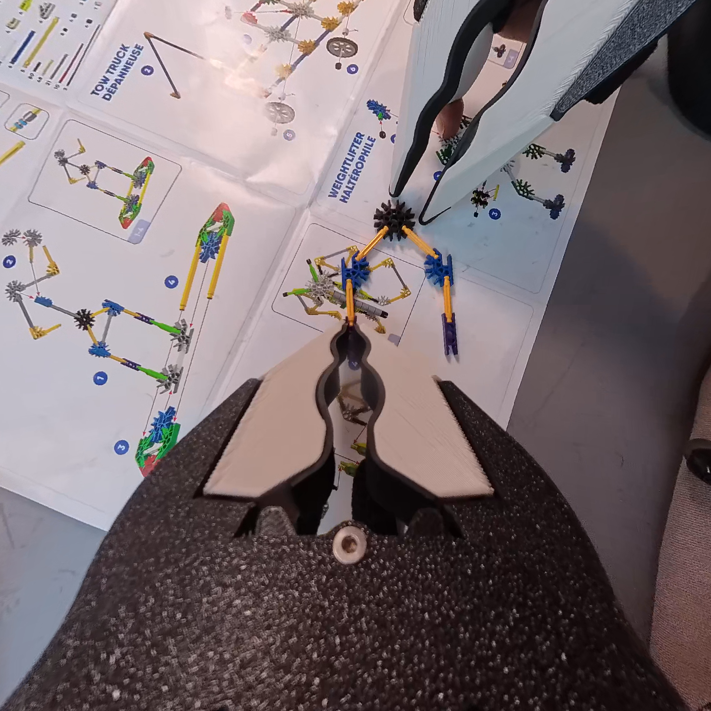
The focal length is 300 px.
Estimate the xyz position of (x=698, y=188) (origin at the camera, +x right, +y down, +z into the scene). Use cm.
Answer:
(20.6, -10.0, 17.9)

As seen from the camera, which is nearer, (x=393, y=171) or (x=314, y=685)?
(x=314, y=685)

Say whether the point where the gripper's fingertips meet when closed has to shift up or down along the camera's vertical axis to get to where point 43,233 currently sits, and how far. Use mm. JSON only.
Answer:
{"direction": "up", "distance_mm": 50}

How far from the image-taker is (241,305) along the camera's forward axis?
15.8 cm

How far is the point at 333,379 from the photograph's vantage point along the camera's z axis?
0.104 m

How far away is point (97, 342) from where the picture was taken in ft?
0.497

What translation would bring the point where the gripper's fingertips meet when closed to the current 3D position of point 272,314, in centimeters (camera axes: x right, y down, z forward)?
(-4.4, -0.8, 0.6)

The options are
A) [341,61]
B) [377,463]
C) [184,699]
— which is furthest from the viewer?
[341,61]

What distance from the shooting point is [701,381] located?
0.537 ft

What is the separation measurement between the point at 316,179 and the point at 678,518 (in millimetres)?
251

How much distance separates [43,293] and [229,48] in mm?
173

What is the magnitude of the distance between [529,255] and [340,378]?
0.419 ft

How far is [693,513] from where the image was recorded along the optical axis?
136mm

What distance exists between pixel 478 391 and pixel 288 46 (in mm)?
230

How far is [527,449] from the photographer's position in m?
0.156

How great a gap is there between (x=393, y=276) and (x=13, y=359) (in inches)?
7.77

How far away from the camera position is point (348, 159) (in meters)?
0.172

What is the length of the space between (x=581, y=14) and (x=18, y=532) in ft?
1.003

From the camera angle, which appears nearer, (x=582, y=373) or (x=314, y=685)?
(x=314, y=685)

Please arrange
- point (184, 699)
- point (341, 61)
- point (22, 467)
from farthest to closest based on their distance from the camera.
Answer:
point (341, 61), point (22, 467), point (184, 699)

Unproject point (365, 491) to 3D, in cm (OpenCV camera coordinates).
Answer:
(0.5, 6.8, 15.0)

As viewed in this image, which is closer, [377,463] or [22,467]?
[377,463]

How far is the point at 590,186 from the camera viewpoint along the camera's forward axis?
176 millimetres

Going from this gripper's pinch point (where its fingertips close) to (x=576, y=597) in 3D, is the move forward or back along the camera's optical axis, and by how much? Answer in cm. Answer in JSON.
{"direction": "back", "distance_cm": 10.3}

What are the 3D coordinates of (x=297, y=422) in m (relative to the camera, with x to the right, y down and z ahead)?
(-0.016, 0.018, 0.082)

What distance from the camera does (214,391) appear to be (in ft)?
0.499

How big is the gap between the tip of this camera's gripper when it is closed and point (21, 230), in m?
0.183
